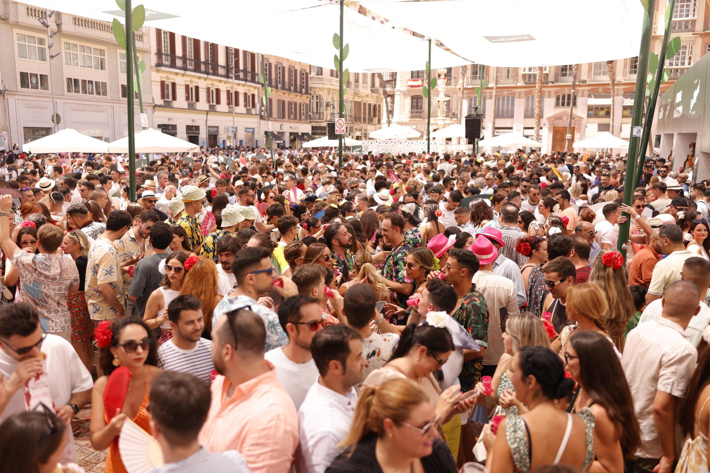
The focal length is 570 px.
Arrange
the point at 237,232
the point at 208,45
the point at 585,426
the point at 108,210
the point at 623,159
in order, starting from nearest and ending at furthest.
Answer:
the point at 585,426, the point at 237,232, the point at 108,210, the point at 623,159, the point at 208,45

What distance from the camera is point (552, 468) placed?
1.95 m

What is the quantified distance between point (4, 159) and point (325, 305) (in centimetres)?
1900

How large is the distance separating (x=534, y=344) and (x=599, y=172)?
511 inches

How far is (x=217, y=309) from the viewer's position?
383 cm

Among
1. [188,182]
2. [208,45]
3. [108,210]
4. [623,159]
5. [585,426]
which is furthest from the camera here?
[208,45]

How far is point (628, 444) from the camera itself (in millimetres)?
2857

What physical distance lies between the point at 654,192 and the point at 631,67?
1816 inches

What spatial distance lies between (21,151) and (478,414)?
3008 centimetres

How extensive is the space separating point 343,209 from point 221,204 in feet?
5.55

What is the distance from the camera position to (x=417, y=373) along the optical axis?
10.2 ft

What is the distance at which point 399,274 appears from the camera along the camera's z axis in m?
5.36

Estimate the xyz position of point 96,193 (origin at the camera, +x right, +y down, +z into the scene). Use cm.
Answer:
(-354, -58, 780)

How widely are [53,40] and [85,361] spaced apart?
32.0m

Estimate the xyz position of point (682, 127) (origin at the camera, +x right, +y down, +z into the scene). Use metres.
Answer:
(10.70, -3.57, 18.62)

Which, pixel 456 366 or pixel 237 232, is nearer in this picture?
pixel 456 366

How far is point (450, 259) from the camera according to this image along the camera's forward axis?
14.4ft

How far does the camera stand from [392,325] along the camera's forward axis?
4.36m

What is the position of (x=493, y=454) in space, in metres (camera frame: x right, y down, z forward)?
(0.62, 0.98, 2.54)

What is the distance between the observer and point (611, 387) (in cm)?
277

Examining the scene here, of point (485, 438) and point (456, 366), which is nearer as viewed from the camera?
point (485, 438)

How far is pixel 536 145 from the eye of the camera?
2233 centimetres

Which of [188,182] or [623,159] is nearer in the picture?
[188,182]
